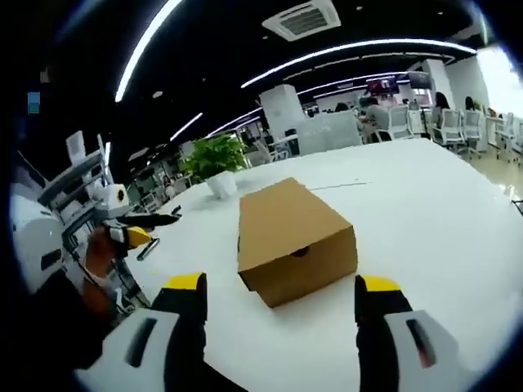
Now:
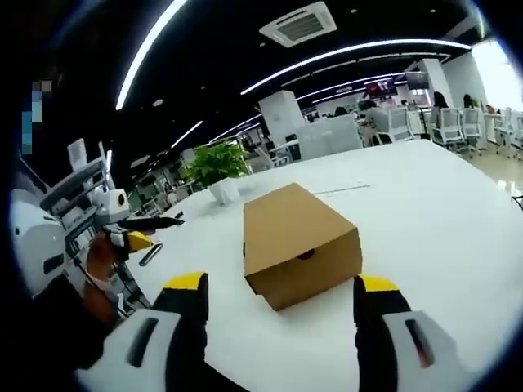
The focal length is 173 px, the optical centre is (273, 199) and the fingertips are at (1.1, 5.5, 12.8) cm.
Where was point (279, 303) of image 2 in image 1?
[273, 300]
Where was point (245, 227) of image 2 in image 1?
[240, 221]
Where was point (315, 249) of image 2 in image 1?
[310, 246]
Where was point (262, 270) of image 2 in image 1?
[257, 267]
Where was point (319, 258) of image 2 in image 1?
[314, 256]
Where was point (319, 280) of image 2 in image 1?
[315, 278]
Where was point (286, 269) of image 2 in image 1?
[280, 266]
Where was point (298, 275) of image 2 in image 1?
[293, 272]
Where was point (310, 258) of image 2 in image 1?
[305, 255]
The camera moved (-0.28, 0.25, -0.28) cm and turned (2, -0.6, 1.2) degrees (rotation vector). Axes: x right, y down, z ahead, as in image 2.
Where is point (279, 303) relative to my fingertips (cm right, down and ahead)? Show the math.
In image 1: (273, 300)
Lens distortion: too large to triangulate
Estimated depth ≈ 21.1 cm
Right of the camera ≈ 0.8 cm
Down from the camera ≈ 14.7 cm
From the fingertips = (right, down, depth) − fingertips = (0.8, 14.7, 21.1) − (1.1, 5.5, 12.8) = (-0.3, 9.2, 8.3) cm
Between the fingers? no
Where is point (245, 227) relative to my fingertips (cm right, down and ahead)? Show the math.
In image 1: (240, 221)
Lens distortion: small
Corrected for the turn = (240, 221) rotated by (-2, 0.6, -1.2) degrees = (242, 228)
Shift in x = 242 − 245 = -3 px, too small to triangulate
Estimated depth ≈ 31.8 cm
Right of the camera ≈ -5.3 cm
Down from the camera ≈ 5.3 cm
From the fingertips = (right, down, depth) − fingertips = (-5.3, 5.3, 31.8) − (1.1, 5.5, 12.8) = (-6.4, -0.2, 19.0) cm
Between the fingers? no
